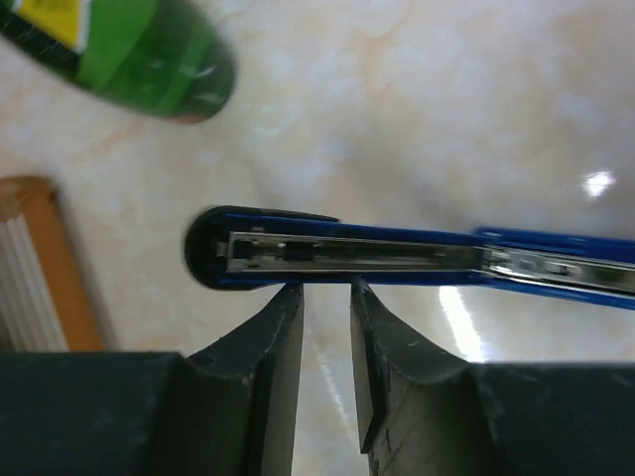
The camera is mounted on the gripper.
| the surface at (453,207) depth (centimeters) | 21.4 |
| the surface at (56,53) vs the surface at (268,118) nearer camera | surface at (56,53) |
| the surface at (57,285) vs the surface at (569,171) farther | surface at (57,285) |
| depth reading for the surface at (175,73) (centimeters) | 18.8 |
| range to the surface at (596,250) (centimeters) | 19.4 |
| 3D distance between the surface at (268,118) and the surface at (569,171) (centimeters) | 16.9 |
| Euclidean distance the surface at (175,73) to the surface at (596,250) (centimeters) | 22.8 |
